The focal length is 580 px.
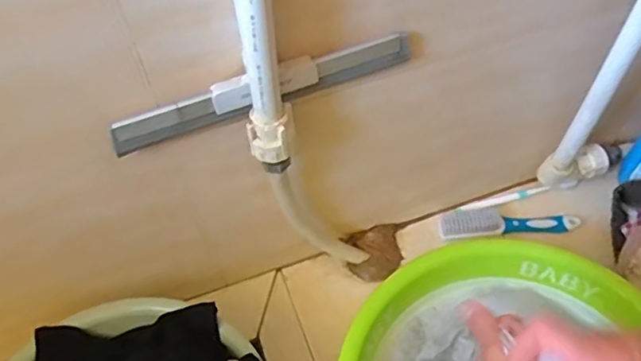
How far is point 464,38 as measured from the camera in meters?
0.594

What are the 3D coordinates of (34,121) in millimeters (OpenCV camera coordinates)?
(-260, -54, 525)

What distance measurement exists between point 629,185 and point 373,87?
413 mm

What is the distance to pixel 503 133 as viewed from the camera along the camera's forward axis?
0.744m

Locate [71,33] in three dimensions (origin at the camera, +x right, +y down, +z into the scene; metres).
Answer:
(-0.200, -0.118, 0.462)

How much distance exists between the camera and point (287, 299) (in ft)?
2.477

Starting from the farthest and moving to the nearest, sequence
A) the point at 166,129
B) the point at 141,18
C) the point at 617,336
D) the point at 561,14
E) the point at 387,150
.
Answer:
the point at 387,150 → the point at 561,14 → the point at 166,129 → the point at 141,18 → the point at 617,336

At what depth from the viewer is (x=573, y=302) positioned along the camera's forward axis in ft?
2.096

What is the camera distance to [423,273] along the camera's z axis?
62.7cm

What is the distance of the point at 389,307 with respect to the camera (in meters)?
0.617

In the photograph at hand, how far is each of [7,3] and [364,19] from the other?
11.53 inches

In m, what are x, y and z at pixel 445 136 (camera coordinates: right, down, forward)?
(0.157, -0.055, 0.722)

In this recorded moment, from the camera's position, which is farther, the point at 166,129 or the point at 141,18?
the point at 166,129

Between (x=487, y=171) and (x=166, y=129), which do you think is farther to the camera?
(x=487, y=171)

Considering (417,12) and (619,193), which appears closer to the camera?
(417,12)

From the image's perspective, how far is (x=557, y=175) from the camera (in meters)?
0.755

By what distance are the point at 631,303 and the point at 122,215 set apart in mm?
548

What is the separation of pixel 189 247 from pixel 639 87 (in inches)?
24.97

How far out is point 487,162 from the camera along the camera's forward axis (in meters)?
0.779

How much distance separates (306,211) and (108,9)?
1.042 feet

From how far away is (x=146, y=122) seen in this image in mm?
510

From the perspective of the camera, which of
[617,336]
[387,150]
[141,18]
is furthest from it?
[387,150]

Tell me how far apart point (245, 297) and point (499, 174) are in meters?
0.387
